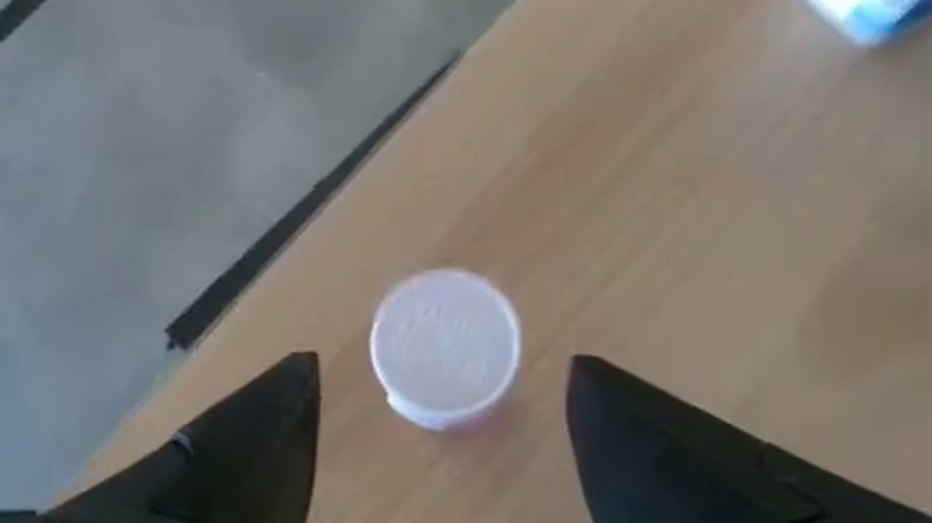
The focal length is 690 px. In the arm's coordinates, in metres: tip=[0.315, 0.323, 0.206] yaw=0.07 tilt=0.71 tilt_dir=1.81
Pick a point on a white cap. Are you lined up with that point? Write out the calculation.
White cap: pixel (443, 327)
Spot straight below the gripper: (460, 395)
Gap right in the image ≈ -0.002 m
Gap up in the image ≈ 0.011 m
Image right, in the arm's axes = (cos(yaw), sin(yaw)) = (cos(0.07), sin(0.07)) = (0.998, 0.070)
Image up, in the arm's axes = (-sin(yaw), cos(yaw)) = (-0.070, 0.998)
Move = gap right × image right + gap up × image up = -0.002 × (0.998, 0.070) + 0.011 × (-0.070, 0.998) = (-0.003, 0.011) m
Goal = tip + move = (0.315, 0.323) + (-0.003, 0.011) = (0.312, 0.334) m
Length of the move = √((-0.003)² + 0.011²) = 0.011 m
Lined up (within 0.02 m)? 0.011 < 0.02, so yes
